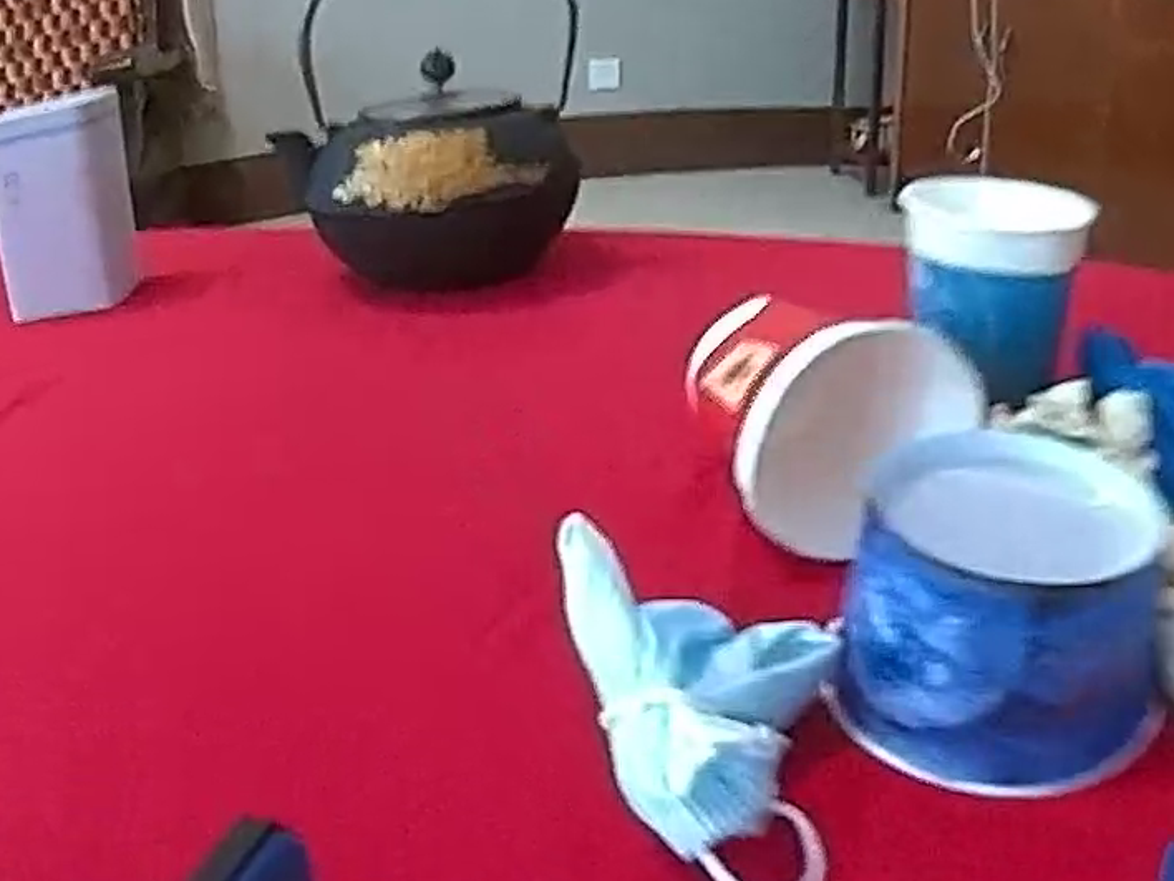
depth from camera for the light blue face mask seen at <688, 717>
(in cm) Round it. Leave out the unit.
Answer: 19
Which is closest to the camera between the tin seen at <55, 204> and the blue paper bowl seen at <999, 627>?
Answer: blue paper bowl
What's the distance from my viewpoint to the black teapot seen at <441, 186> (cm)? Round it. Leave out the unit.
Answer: 45
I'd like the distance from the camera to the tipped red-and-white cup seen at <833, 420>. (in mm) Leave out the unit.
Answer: 275
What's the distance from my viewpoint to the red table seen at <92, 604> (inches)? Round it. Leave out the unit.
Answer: 10
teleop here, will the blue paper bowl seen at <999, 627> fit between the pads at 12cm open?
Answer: yes
